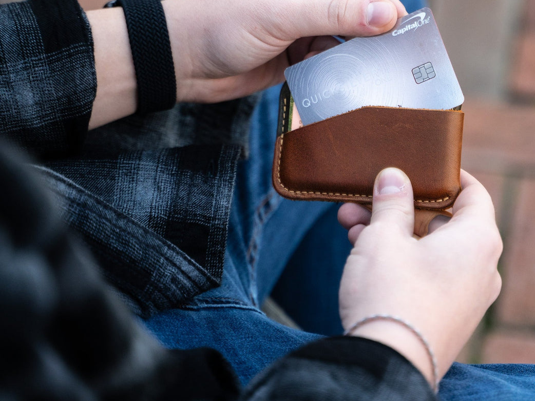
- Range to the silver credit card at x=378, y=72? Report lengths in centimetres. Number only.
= 54.5
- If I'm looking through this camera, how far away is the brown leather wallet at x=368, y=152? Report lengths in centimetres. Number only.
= 52.3
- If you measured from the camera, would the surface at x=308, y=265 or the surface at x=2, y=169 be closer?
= surface at x=2, y=169
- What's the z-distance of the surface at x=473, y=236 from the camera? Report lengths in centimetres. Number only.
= 46.1
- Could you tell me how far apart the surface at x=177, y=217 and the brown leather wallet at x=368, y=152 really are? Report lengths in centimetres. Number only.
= 10.8
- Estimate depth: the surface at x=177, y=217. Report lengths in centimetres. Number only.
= 49.4
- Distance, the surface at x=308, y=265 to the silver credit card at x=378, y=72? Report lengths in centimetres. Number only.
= 14.4
